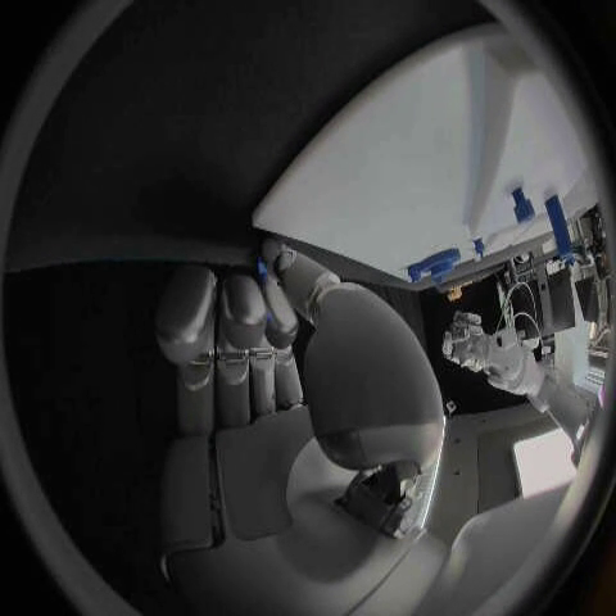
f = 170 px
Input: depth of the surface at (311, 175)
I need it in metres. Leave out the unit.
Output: 0.068
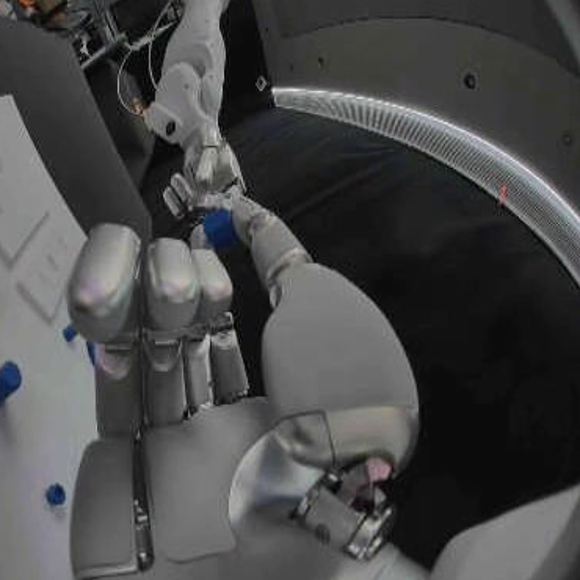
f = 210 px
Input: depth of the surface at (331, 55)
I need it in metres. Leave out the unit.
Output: 1.385
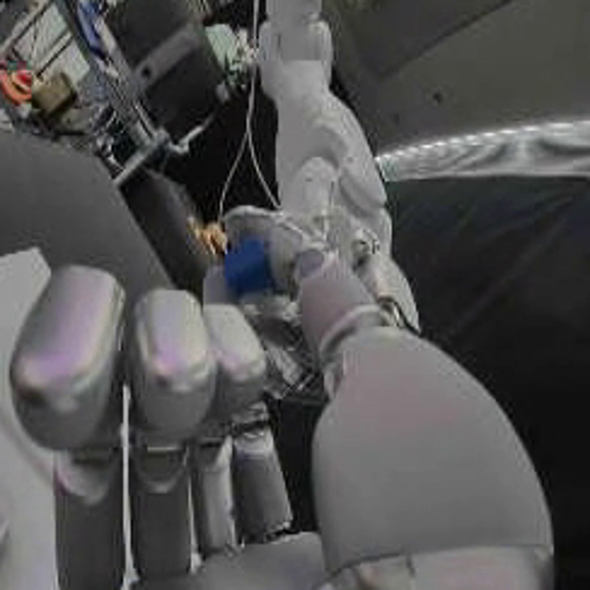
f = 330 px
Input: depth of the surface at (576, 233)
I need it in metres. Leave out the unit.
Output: 1.030
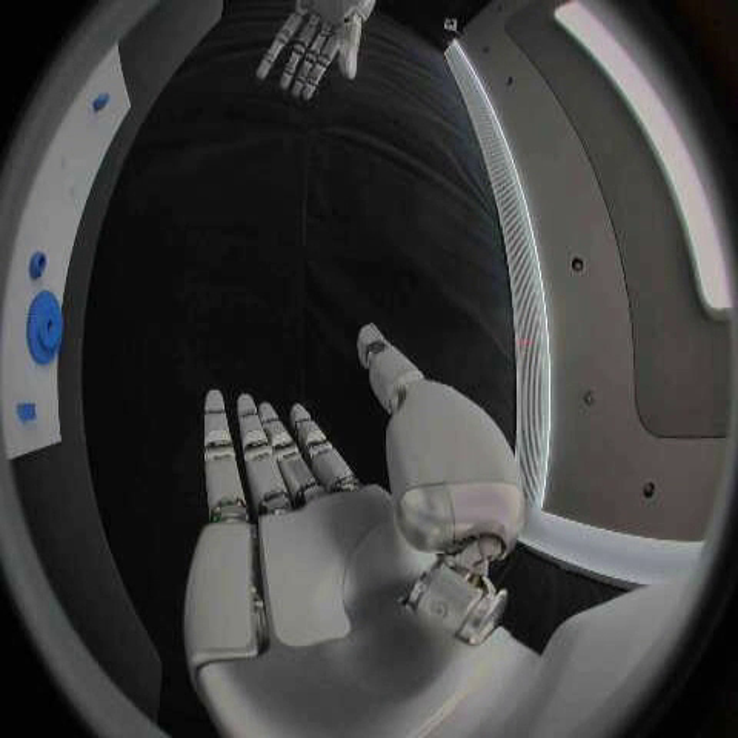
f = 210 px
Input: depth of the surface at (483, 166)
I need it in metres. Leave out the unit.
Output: 1.129
